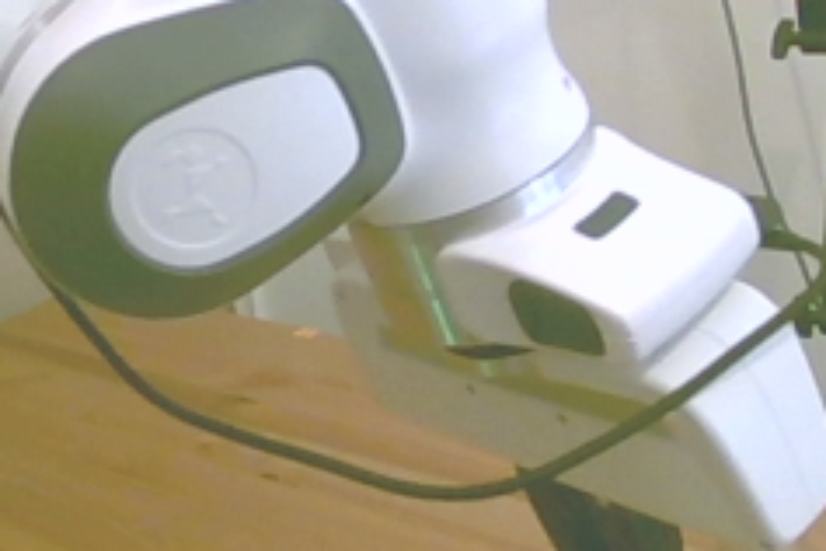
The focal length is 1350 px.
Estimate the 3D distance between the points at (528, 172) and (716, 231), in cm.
5.6
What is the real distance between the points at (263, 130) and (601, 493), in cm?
20.0
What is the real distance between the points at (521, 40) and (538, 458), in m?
0.161
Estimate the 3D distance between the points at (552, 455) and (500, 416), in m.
0.023
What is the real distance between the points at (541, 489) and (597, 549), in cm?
3.1
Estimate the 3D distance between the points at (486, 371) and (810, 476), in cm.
11.5
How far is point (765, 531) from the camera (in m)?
0.390
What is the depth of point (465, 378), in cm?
48.0
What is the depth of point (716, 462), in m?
0.383
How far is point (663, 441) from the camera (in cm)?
40.7
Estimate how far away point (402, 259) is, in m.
0.416
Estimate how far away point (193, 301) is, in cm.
37.4
